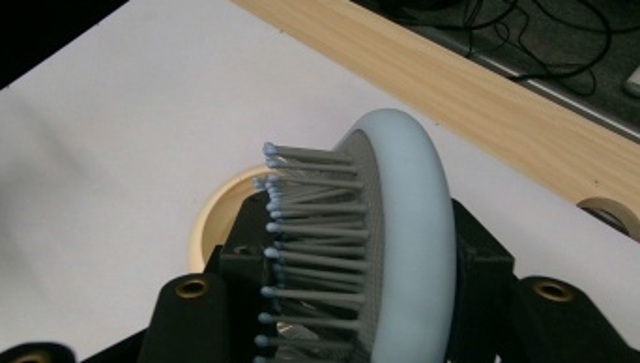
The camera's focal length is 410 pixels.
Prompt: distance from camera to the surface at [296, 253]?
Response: Looks like 8.0 cm.

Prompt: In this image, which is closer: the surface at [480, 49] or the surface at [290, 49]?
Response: Closer: the surface at [290, 49]

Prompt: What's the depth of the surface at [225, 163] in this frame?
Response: Roughly 36.5 cm.

